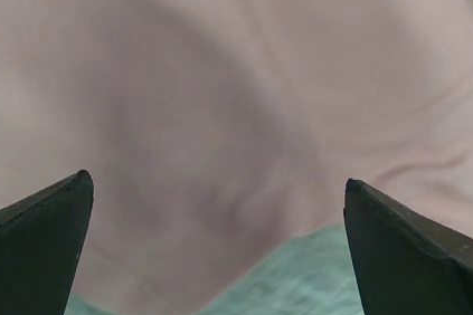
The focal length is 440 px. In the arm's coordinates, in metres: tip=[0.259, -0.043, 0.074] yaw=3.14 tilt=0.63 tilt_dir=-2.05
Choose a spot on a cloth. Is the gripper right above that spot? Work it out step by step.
Cloth: at (229, 39)
Spot straight below the gripper: (178, 127)
Error right in the picture: about 0.025 m
Error up in the picture: about 0.041 m
Picture right, in the arm's axes = (cos(yaw), sin(yaw)) = (cos(3.14), sin(3.14)) = (-1.000, 0.002)
Picture up, in the arm's axes = (-sin(yaw), cos(yaw)) = (-0.002, -1.000)
Move = error right * picture right + error up * picture up = 0.025 * (-1.000, 0.002) + 0.041 * (-0.002, -1.000) = (-0.025, -0.041) m
Target = tip + move = (0.259, -0.043) + (-0.025, -0.041) = (0.234, -0.084) m
Length of the move = sqrt((-0.025)^2 + (-0.041)^2) = 0.048 m
Lined up (within 0.02 m)? 0.048 >= 0.02, so no
